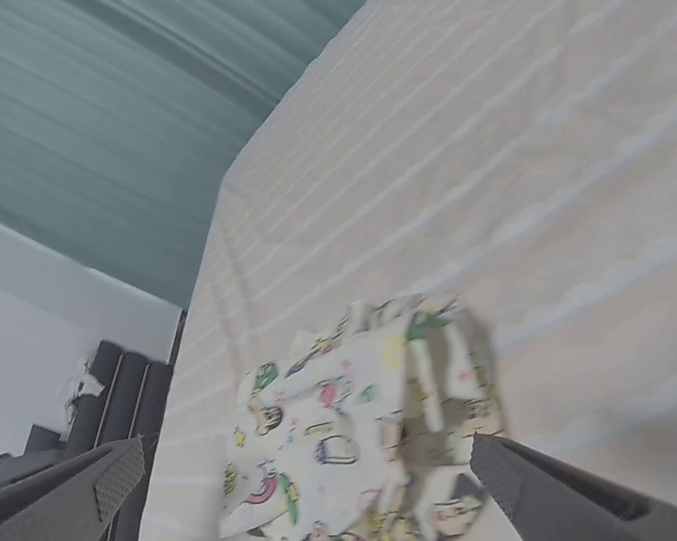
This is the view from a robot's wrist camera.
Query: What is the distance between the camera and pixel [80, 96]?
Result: 49.4 inches
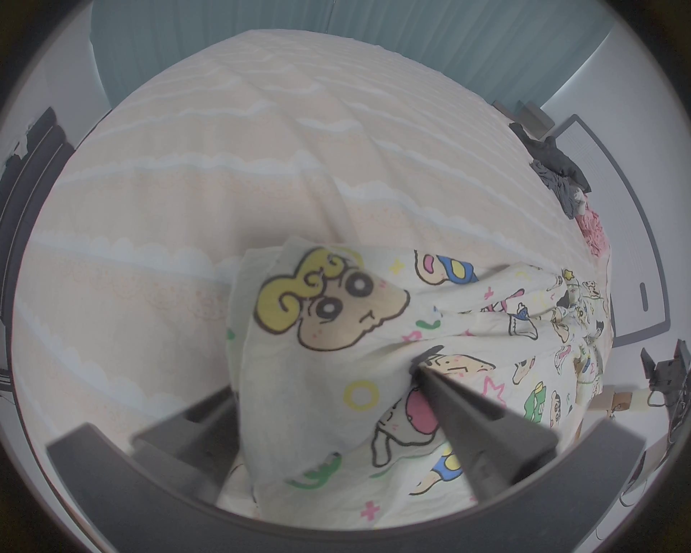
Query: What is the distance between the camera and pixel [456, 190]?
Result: 6.2 inches
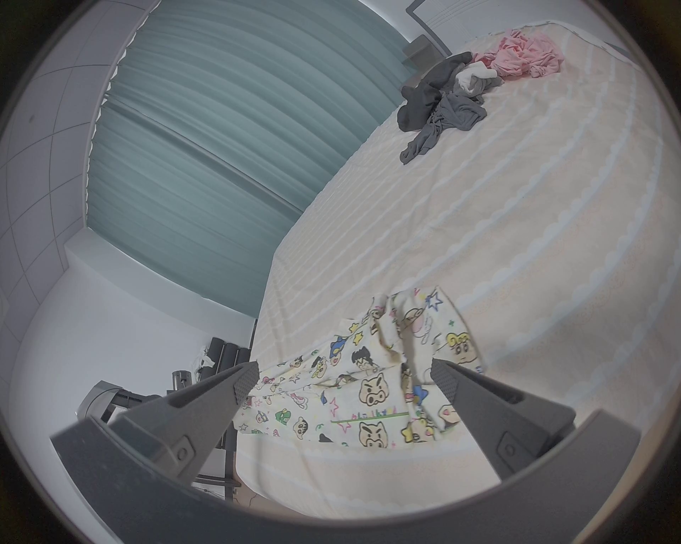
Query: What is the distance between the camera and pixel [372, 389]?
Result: 9.0 inches
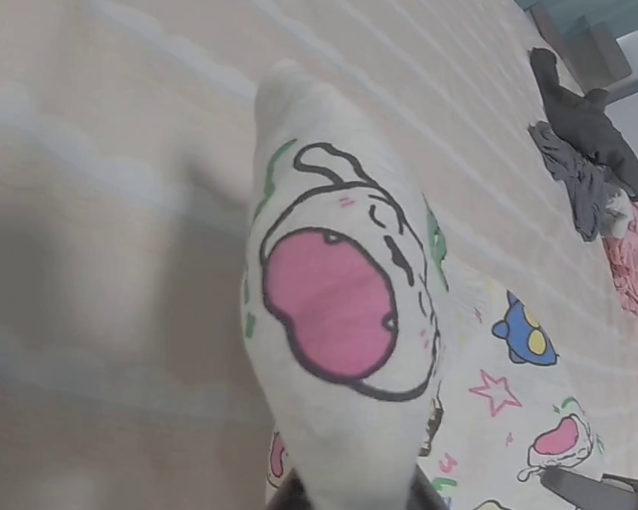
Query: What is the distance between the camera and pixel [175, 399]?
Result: 5.4 inches
